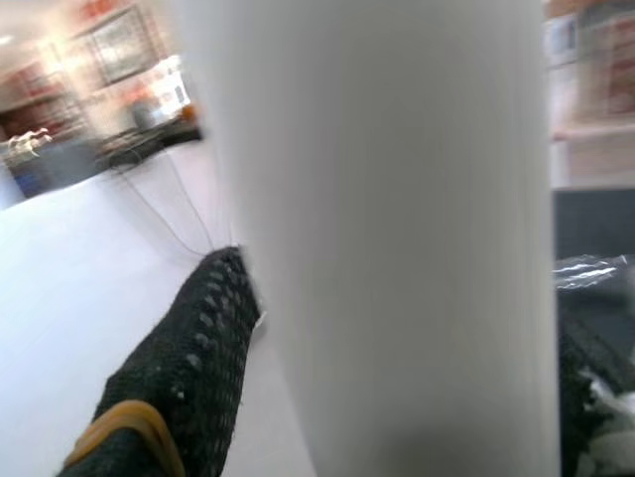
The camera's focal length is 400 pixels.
Input: Give me the range from the camera to point 346,18.
Output: Relative to the camera, point 346,18 sits at a depth of 0.047 metres.
Input: From where this photo was taken, how far away is point 276,48?
Output: The camera sees point 276,48 at a depth of 0.049 metres.
Input: Looking at this photo, what's the depth of point 223,371?
Output: The distance between the lens and point 223,371 is 0.066 metres.
Input: Need depth of point 345,453 from the camera.
Output: From the viewpoint of this photo, point 345,453 is 0.063 metres away.
Input: Where along the depth axis is point 327,181, counting from the camera?
Output: The camera depth at point 327,181 is 0.052 metres.
Input: Guess how far point 502,86 is from the lens.
Output: By my estimate, point 502,86 is 0.053 metres from the camera.
Input: the depth at point 505,208?
Output: From where the picture was taken, point 505,208 is about 0.057 metres away.
